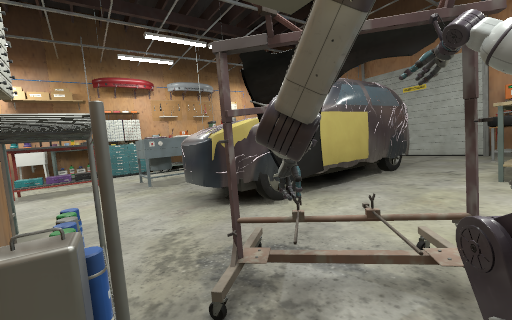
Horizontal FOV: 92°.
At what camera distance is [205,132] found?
2737 mm

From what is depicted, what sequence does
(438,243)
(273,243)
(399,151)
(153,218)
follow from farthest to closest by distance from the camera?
(399,151) > (153,218) > (273,243) > (438,243)

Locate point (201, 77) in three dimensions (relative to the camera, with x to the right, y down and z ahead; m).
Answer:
(-1.805, -2.732, 8.257)

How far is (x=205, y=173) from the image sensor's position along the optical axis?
253.0 cm

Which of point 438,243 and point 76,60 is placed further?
point 76,60

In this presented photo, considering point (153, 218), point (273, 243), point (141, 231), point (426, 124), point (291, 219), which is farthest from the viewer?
point (426, 124)

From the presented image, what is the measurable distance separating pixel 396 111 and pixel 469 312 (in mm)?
3517

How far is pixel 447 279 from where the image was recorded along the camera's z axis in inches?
41.81

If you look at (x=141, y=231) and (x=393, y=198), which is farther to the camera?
(x=393, y=198)

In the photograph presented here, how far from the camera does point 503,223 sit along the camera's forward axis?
36.0 cm

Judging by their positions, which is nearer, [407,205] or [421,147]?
[407,205]

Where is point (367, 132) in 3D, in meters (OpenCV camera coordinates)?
(1.501, -0.370, 3.356)

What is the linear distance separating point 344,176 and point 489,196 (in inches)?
70.90

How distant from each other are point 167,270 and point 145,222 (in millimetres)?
1066

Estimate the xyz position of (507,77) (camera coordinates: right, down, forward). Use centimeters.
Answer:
(462.6, -151.7, 458.6)

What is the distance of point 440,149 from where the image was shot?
5.52 m

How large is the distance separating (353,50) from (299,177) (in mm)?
783

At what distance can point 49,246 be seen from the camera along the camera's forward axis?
42.7 centimetres

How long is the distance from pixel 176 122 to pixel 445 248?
7.68m

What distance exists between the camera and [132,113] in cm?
691.1

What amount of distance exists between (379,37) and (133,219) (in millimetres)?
2438

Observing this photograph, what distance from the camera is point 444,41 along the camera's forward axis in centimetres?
81.2

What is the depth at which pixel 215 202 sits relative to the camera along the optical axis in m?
2.83
